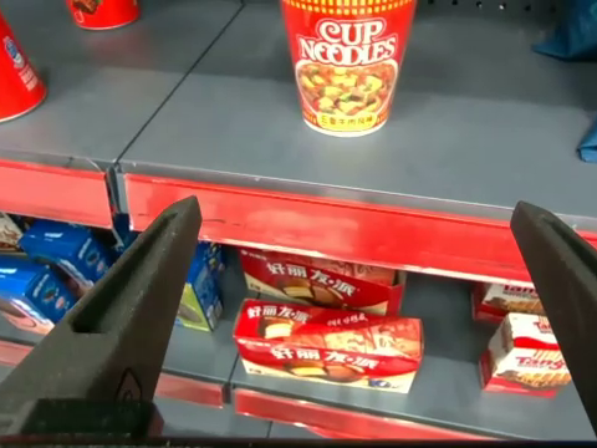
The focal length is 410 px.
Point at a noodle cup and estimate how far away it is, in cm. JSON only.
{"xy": [347, 32], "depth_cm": 24.4}
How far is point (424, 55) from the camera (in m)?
0.390
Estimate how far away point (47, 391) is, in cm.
6.5
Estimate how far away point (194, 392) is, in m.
0.626
